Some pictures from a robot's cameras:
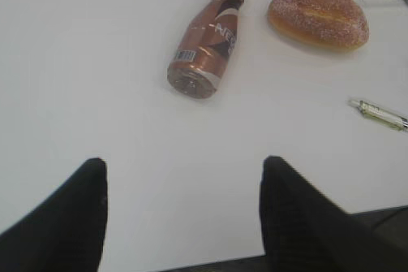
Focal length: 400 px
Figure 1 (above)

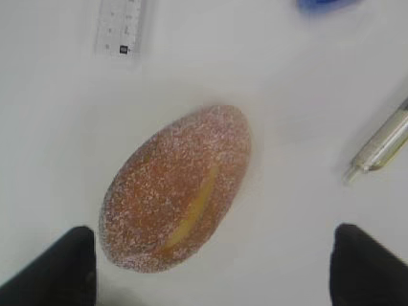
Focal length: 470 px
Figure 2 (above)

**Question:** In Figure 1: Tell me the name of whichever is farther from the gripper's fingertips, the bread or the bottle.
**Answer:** the bread

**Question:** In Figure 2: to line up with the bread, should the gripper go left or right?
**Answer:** left

